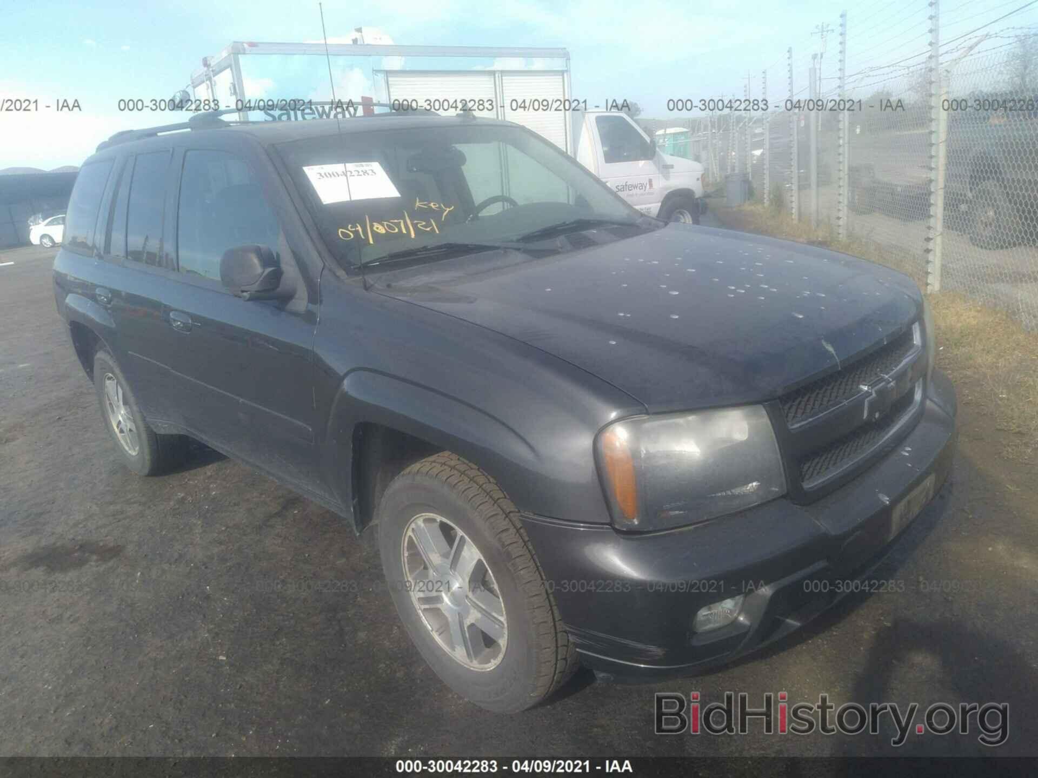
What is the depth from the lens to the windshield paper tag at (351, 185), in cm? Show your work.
Edges: (302, 168), (400, 196)
Actual size across the view ≈ 39.1 cm
Apparent size = √((400 − 302)² + (196 − 168)²) = 102 px
Focal length ≈ 770 px
Depth = focal length × actual size / apparent size = 770 × 39.1 / 102 = 295.2 cm
